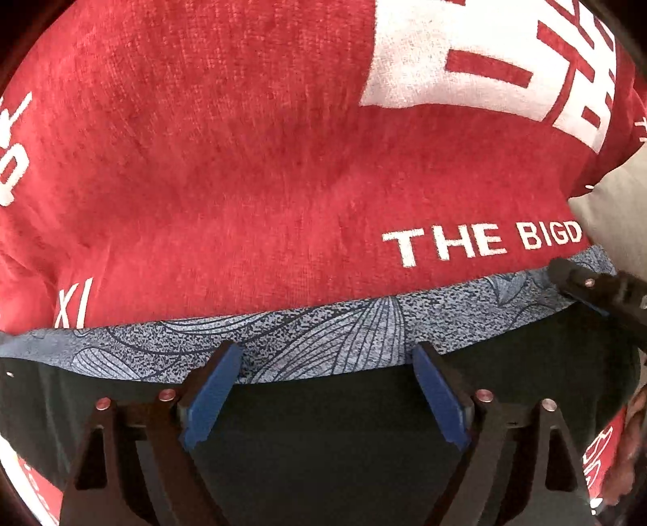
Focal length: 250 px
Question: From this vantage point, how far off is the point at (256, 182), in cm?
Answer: 13.0 centimetres

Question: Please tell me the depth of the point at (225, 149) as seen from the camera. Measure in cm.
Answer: 10.4 centimetres

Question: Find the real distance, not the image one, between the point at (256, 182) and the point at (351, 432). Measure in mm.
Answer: 140 millimetres

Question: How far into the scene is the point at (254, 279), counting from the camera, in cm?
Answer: 13.2 centimetres

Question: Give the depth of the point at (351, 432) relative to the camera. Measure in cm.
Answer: 10.1 centimetres

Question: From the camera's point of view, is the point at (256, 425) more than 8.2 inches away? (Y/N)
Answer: N

